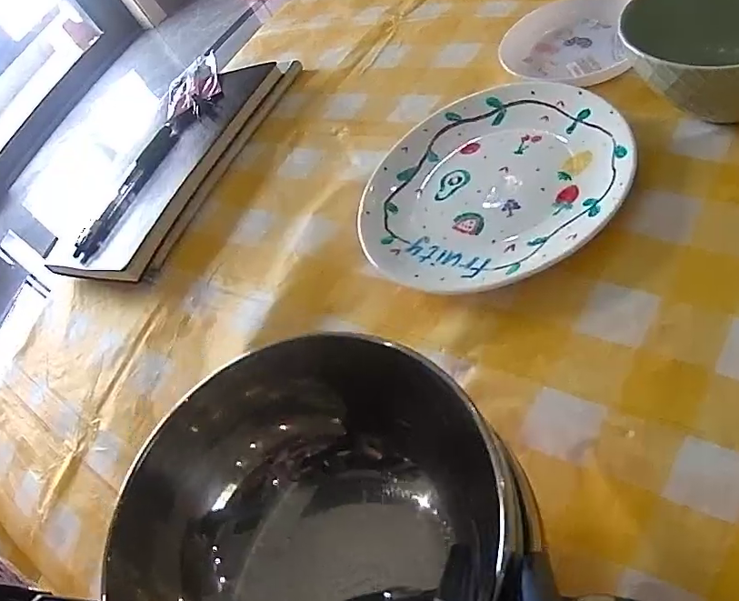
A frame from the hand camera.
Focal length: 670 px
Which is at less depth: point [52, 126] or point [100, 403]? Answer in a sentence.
I'd say point [100, 403].
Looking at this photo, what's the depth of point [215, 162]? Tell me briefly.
Somewhere near 487 millimeters.
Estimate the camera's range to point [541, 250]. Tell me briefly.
About 294 millimeters.
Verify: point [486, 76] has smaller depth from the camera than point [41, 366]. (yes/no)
Yes.
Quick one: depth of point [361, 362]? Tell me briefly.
About 181 millimeters from the camera.
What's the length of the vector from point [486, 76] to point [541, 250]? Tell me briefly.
Roughly 167 millimeters in a straight line.
